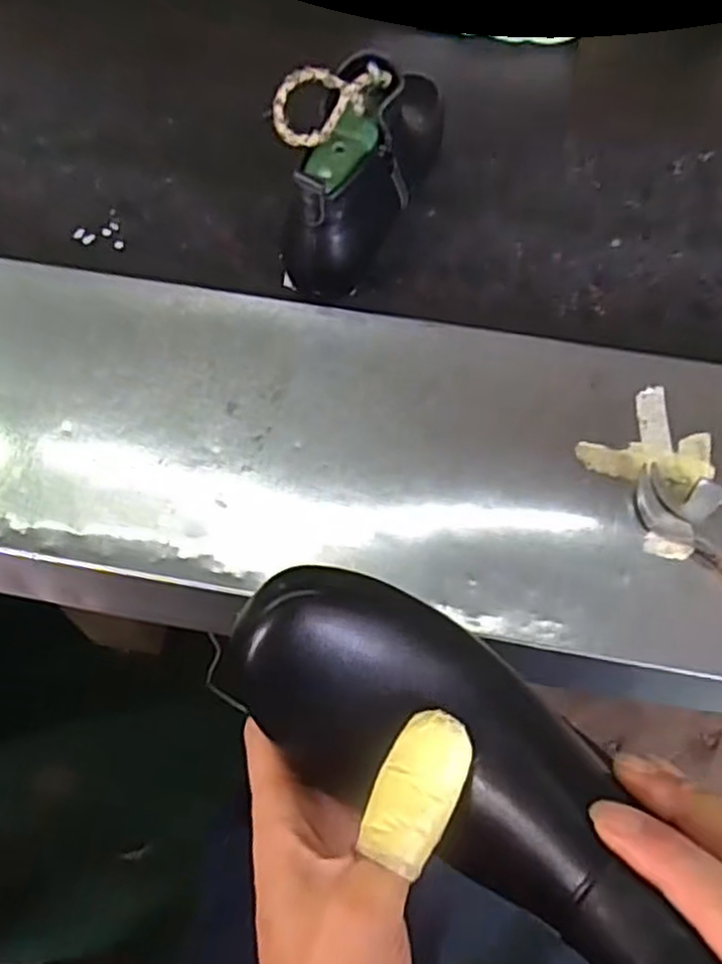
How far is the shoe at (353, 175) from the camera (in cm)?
56.8
